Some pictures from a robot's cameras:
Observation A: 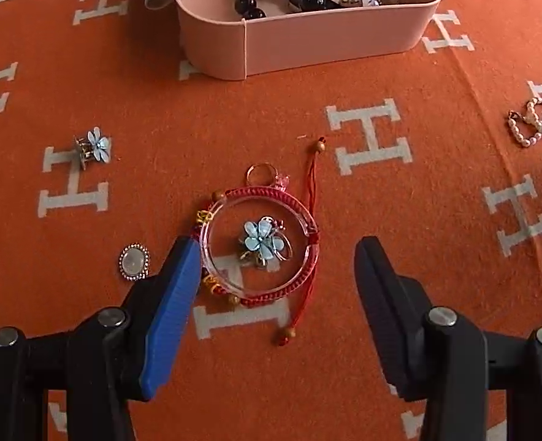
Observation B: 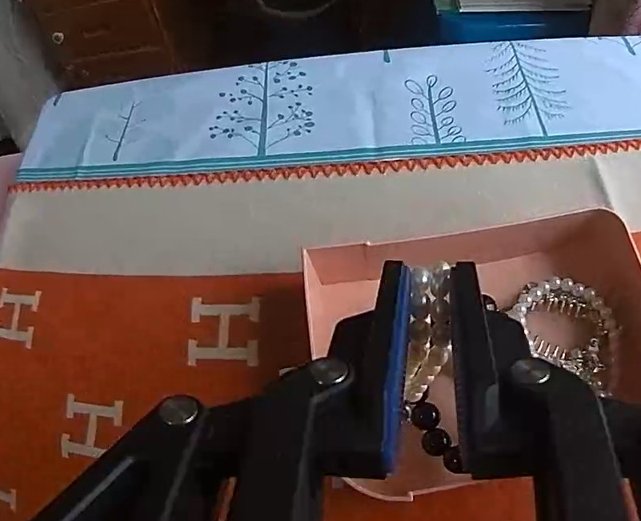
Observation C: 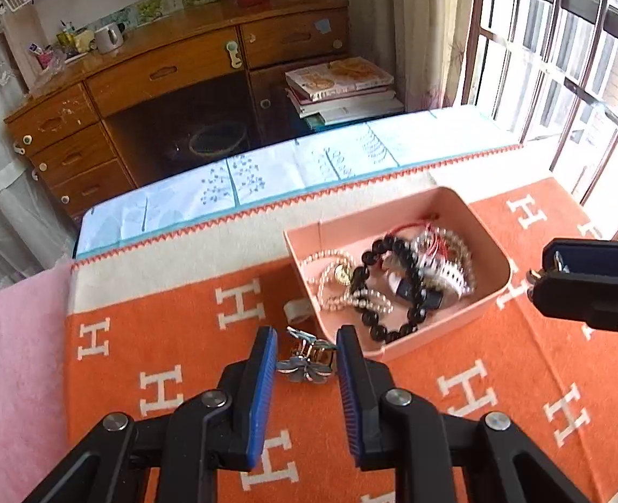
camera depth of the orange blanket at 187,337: 29 cm
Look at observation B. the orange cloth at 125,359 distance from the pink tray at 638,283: 31 cm
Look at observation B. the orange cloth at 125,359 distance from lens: 30 cm
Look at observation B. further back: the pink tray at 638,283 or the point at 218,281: the point at 218,281
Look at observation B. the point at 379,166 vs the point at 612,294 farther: the point at 379,166
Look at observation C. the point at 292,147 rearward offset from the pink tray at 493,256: 18 cm
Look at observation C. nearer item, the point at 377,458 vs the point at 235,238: the point at 377,458
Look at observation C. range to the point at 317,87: 75 cm
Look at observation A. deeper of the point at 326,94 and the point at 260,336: the point at 326,94
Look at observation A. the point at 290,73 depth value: 22 cm
